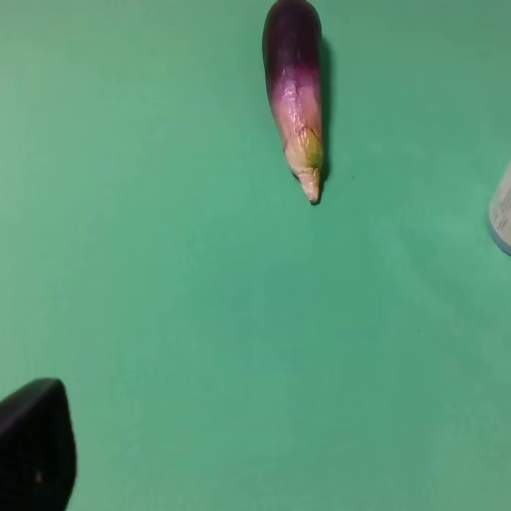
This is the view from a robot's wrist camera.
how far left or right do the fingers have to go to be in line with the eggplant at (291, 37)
left: 0.6 inches

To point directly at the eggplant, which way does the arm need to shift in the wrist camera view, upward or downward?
up

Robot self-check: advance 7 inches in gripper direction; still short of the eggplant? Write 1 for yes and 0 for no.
1

